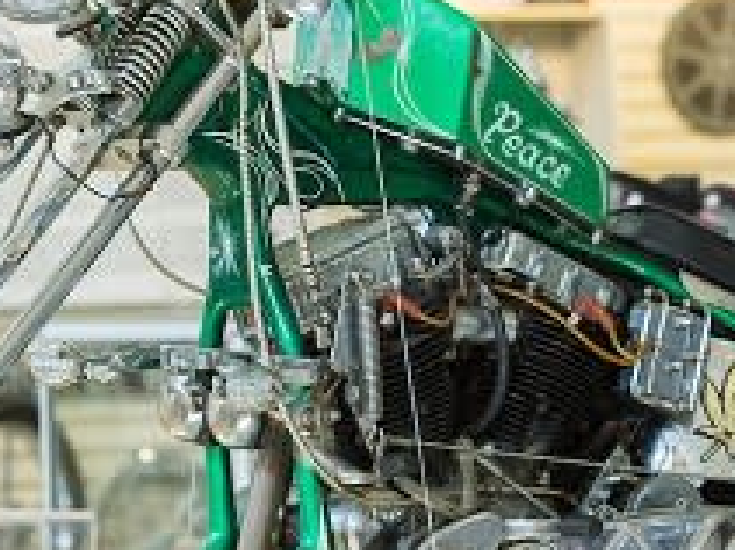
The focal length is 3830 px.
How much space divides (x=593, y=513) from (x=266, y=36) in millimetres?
660

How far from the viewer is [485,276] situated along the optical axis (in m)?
4.28

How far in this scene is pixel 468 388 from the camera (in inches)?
168

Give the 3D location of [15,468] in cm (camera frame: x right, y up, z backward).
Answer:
(-84, -46, -917)

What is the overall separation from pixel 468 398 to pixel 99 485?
501cm

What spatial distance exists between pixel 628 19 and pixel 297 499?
6148 mm

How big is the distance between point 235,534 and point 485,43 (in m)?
0.60

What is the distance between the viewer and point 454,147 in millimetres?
4186

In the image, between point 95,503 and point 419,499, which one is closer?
point 419,499

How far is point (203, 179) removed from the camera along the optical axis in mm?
4198

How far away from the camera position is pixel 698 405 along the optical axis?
4374 millimetres

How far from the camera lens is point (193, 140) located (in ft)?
13.6

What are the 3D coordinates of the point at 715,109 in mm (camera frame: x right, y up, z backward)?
(954, 453, -10514)

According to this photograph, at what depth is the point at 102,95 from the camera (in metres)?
4.03

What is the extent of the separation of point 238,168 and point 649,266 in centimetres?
53

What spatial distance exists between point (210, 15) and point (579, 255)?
529 mm

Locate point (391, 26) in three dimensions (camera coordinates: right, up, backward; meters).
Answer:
(0.03, 0.27, -4.16)

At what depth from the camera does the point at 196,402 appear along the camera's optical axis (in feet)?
13.3

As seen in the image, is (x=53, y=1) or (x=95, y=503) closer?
(x=53, y=1)

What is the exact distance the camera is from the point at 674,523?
167 inches

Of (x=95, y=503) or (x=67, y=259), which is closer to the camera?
(x=67, y=259)
